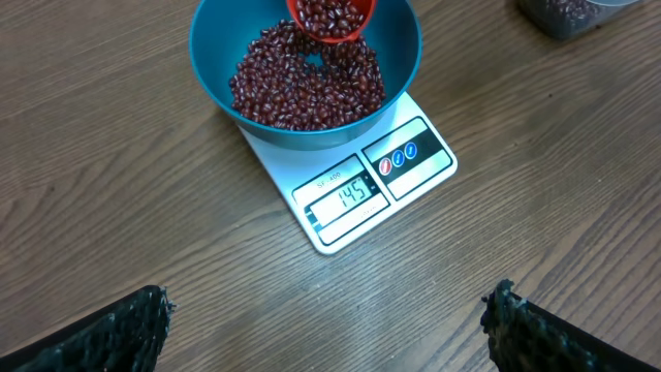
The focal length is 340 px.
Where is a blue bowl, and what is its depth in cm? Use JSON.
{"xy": [228, 21], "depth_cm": 27.1}
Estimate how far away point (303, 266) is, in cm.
28.5
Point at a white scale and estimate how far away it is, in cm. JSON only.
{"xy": [347, 184], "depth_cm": 29.1}
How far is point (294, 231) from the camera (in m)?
0.295
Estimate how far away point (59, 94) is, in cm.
33.7
